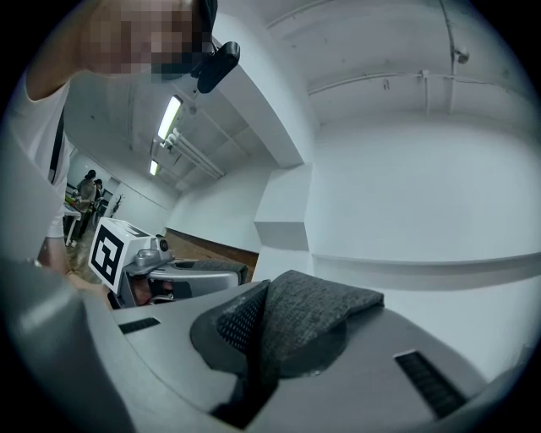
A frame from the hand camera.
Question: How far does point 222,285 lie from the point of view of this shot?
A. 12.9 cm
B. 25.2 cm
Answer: A

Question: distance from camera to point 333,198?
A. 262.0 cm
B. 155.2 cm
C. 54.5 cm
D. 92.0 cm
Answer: D

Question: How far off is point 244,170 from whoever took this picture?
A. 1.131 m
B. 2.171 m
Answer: B

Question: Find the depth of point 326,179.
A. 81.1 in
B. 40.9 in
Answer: B

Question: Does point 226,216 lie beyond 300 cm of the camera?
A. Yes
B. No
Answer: B

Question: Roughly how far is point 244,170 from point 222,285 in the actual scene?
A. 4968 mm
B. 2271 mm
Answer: B

